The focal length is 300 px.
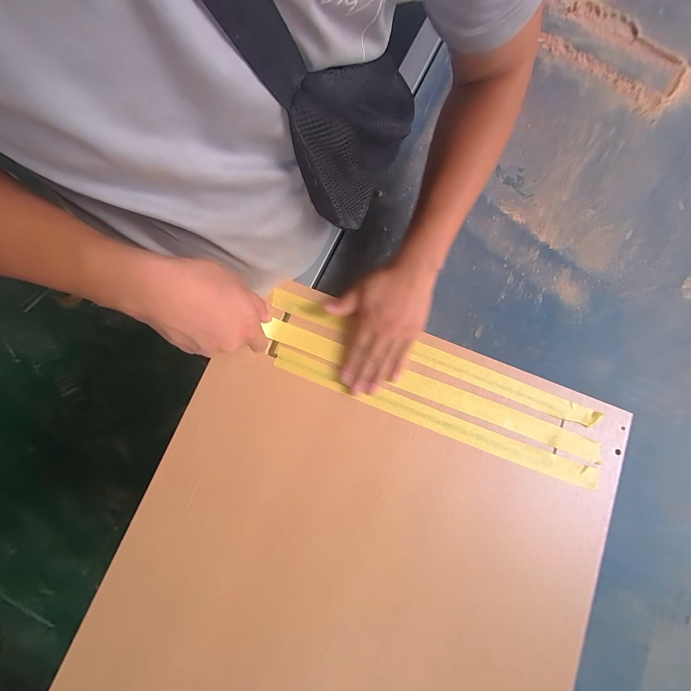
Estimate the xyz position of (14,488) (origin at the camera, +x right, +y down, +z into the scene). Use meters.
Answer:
(-1.584, 0.686, 1.428)

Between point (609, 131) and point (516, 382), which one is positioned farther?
point (609, 131)

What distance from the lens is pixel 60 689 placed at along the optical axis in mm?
337

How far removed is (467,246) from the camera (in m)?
0.46

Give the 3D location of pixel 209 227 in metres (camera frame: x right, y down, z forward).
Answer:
(-0.122, -0.106, 0.269)

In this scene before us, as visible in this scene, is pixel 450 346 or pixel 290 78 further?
pixel 450 346

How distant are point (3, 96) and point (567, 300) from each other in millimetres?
592

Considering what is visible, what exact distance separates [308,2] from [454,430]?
41.1 centimetres

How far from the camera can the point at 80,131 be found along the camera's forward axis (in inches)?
6.83

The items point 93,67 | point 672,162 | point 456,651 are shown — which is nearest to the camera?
point 93,67

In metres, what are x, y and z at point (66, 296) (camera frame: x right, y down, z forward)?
(-1.509, -0.263, 1.612)

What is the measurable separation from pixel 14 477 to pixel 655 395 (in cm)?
233.2

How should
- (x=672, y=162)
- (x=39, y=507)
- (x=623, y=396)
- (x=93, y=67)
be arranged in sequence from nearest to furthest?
(x=93, y=67) → (x=623, y=396) → (x=672, y=162) → (x=39, y=507)

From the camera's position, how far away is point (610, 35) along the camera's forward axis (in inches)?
21.53

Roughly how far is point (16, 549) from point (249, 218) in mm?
2118

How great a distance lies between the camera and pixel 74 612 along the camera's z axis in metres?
1.30

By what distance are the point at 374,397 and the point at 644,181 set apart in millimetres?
571

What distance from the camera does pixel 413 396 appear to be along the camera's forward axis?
0.39 m

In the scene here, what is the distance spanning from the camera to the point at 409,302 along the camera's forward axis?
0.38 m

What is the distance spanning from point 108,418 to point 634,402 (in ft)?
6.34

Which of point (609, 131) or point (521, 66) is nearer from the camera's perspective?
point (521, 66)

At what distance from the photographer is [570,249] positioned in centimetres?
45.9

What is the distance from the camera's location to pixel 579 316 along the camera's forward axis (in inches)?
17.49
